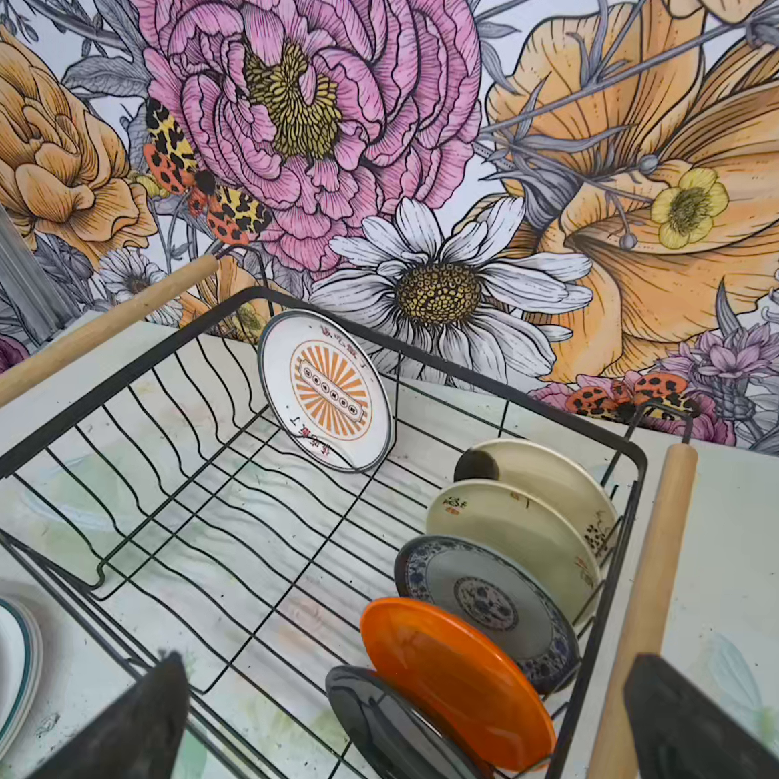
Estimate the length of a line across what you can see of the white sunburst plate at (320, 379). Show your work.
Actual size ~ 17.8 cm
Opposite edges: (266, 327), (385, 456)
Apparent size = sqrt((385 - 266)**2 + (456 - 327)**2) = 176 px
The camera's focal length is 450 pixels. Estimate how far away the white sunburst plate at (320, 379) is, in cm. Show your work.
Depth = focal length * actual size / apparent size = 450 * 17.8 / 176 = 45.5 cm
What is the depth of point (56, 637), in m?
0.414
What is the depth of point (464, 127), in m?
0.407
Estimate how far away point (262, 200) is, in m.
0.511
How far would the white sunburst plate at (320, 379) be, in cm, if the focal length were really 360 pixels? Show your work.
Depth = focal length * actual size / apparent size = 360 * 17.8 / 176 = 36.4 cm
